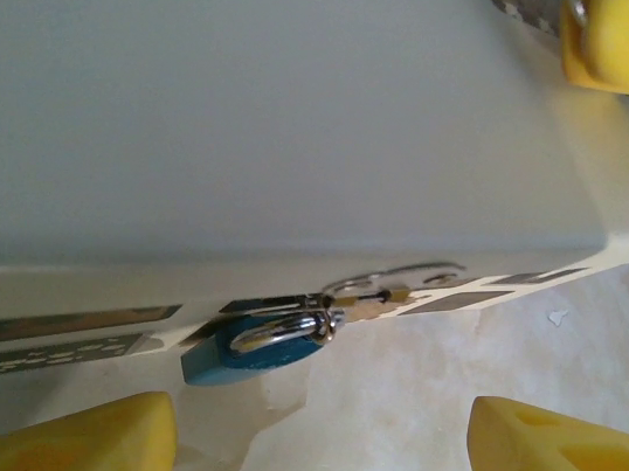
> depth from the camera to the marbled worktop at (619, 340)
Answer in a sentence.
The z-distance from the camera to the marbled worktop at (619, 340) is 0.223 meters.
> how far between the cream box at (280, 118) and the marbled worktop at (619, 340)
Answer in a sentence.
The estimated distance from the marbled worktop at (619, 340) to the cream box at (280, 118) is 0.243 meters.
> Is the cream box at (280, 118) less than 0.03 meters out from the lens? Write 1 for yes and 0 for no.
0
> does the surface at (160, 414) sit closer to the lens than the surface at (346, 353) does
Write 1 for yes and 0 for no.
1
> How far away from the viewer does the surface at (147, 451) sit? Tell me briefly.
The depth of the surface at (147, 451) is 0.080 meters.
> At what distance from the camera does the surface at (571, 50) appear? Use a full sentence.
The camera's distance to the surface at (571, 50) comes out to 0.077 meters.
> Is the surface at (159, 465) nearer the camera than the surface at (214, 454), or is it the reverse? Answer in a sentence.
Of the surface at (214, 454) and the surface at (159, 465), the one nearer the lens is the surface at (159, 465).
